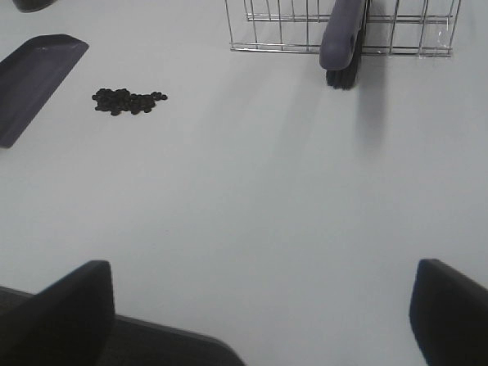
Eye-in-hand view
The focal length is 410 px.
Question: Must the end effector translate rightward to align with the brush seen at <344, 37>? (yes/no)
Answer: Yes

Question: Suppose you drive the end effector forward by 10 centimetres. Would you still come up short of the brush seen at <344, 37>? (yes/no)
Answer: Yes

